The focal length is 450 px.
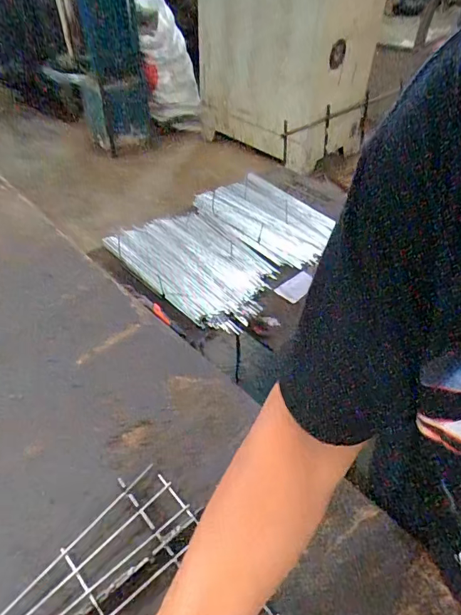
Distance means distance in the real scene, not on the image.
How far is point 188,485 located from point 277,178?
3.178ft

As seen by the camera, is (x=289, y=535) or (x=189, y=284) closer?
(x=289, y=535)

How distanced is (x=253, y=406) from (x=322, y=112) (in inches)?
84.09

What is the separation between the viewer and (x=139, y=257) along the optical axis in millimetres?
1003

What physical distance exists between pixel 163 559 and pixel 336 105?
2.387 meters

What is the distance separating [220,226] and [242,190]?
0.155m

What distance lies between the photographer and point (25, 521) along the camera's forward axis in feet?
1.590

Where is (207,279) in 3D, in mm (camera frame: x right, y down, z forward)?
(-51, -60, 967)

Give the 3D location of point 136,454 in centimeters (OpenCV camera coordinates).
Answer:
(-11.3, 17.7, 53.7)

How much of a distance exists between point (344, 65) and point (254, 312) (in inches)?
67.36

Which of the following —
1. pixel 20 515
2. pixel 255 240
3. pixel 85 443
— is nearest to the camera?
pixel 20 515

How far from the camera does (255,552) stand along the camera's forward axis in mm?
319

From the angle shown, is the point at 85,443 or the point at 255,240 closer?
the point at 85,443

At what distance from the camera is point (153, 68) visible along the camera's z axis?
239.1 centimetres

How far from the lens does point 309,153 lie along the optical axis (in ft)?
8.038

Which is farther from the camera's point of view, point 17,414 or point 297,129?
point 297,129

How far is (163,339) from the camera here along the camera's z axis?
0.677 meters

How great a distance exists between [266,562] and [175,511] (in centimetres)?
18.2

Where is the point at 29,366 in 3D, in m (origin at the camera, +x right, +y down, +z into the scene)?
(-0.277, 0.082, 0.614)

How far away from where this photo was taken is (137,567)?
429 millimetres

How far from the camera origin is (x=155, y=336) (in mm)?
673

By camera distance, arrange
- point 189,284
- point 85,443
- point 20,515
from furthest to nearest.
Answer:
point 189,284, point 85,443, point 20,515

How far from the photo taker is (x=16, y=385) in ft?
1.976
